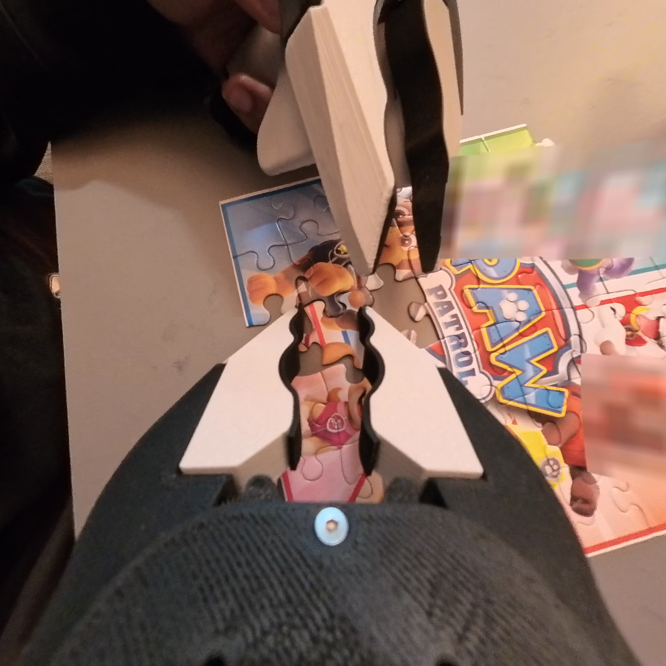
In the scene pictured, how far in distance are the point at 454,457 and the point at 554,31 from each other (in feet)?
0.950

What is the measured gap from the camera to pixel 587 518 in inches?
5.33

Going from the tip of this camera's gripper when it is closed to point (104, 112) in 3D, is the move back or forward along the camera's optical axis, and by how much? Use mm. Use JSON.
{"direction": "forward", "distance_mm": 31}

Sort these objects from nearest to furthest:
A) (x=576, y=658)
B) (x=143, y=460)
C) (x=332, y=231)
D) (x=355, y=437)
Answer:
(x=576, y=658), (x=143, y=460), (x=355, y=437), (x=332, y=231)

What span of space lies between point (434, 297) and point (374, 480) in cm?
10.2

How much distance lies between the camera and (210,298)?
16.0 centimetres

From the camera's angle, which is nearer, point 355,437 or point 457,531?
point 457,531

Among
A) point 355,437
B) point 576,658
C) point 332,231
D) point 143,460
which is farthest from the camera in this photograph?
point 332,231

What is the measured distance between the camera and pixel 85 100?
168 millimetres

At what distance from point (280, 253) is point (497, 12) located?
0.228 metres

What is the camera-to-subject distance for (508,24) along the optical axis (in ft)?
0.624

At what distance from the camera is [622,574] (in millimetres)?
131

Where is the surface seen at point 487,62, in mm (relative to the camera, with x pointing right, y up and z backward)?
(102, 179, -185)

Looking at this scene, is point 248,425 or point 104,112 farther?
point 104,112

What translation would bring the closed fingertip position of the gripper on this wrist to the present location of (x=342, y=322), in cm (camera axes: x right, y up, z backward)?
(0.5, -0.9, -0.3)

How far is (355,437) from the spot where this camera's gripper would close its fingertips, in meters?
0.070

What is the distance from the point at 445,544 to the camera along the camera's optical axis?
48 mm

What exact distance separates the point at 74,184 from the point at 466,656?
263mm

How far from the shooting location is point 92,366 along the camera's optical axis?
15.4 cm

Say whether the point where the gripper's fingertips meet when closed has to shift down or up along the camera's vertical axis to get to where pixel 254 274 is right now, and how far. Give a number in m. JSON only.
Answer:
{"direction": "up", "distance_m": 0.019}

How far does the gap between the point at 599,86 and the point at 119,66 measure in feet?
0.960

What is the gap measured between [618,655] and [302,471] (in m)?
0.119

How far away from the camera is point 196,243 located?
0.544ft

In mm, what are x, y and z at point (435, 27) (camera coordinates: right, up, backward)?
(37, 111, -102)

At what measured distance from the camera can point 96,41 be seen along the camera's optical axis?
14.2 centimetres

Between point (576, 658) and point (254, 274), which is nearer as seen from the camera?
point (576, 658)

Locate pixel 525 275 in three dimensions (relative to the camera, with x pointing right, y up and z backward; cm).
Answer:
(11.0, 3.3, -15.9)
